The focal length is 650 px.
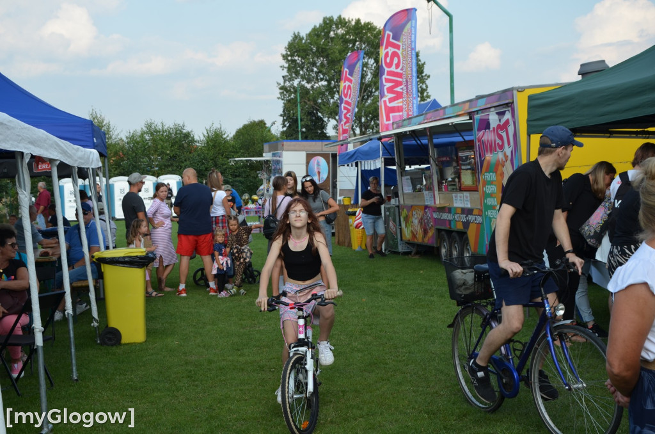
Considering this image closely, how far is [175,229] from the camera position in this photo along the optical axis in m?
27.8

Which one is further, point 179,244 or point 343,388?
point 179,244

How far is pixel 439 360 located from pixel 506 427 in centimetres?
173

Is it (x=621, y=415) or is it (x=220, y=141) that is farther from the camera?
(x=220, y=141)

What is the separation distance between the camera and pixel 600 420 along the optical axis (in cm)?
360

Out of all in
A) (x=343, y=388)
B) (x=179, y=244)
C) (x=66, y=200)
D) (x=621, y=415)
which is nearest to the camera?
(x=621, y=415)

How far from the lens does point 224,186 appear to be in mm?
20125

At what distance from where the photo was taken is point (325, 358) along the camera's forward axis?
15.6 feet

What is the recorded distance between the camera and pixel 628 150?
1004cm

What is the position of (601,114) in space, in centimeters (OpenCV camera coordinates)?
(257, -96, 605)

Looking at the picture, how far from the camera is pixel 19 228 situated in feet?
31.9

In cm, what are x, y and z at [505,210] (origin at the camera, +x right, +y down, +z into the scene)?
(111, -4, 401)

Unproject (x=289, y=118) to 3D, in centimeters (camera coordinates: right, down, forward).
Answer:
(-385, -999, 6531)

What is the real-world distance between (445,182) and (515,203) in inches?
346

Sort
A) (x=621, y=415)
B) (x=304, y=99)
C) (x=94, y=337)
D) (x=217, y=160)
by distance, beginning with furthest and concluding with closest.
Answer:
(x=304, y=99) > (x=217, y=160) > (x=94, y=337) > (x=621, y=415)

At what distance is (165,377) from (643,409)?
4.52 meters

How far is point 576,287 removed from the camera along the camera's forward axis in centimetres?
620

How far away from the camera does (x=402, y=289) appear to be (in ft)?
33.0

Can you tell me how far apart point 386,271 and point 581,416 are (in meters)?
8.46

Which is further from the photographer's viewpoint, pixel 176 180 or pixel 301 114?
pixel 301 114

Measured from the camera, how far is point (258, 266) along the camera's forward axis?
13.6 m

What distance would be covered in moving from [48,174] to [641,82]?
28.0 feet

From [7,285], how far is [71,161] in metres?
1.21
